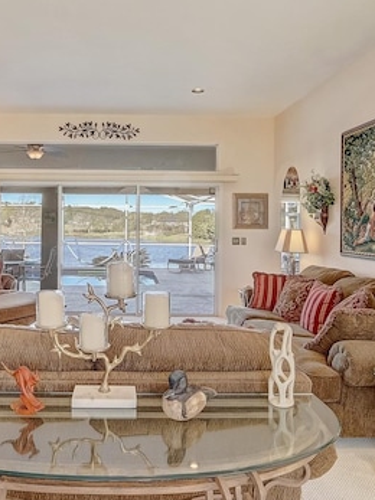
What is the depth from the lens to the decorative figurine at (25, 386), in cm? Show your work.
Edge pixels: (20, 365), (31, 415)
True size across the line of sight ~ 17.3 cm
Apparent size = sqrt((31 - 20)**2 + (415 - 365)**2) = 51 px
Focal length ~ 480 px
Depth = focal length * true size / apparent size = 480 * 17.3 / 51 = 162.8 cm
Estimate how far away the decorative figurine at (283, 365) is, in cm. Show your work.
Edge pixels: (282, 322), (281, 408)
True size across the line of sight ~ 31.4 cm
Apparent size = sqrt((282 - 281)**2 + (408 - 322)**2) = 86 px
Depth = focal length * true size / apparent size = 480 * 31.4 / 86 = 175.3 cm
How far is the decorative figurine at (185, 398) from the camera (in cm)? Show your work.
Edge pixels: (168, 376), (208, 402)
True size across the line of sight ~ 15.8 cm
Apparent size = sqrt((208 - 168)**2 + (402 - 376)**2) = 48 px
Depth = focal length * true size / apparent size = 480 * 15.8 / 48 = 158.0 cm
